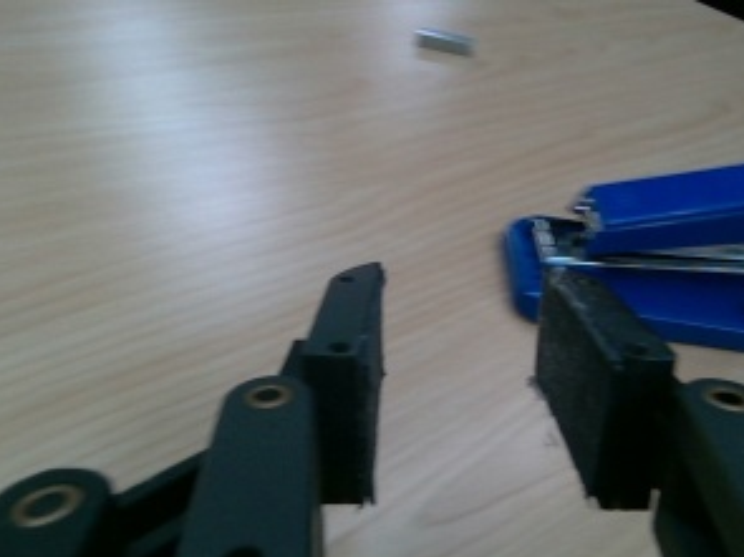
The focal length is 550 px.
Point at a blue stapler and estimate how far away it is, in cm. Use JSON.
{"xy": [707, 243], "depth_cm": 18.1}
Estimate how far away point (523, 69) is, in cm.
35.5
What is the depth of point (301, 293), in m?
0.187
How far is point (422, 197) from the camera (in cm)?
23.7
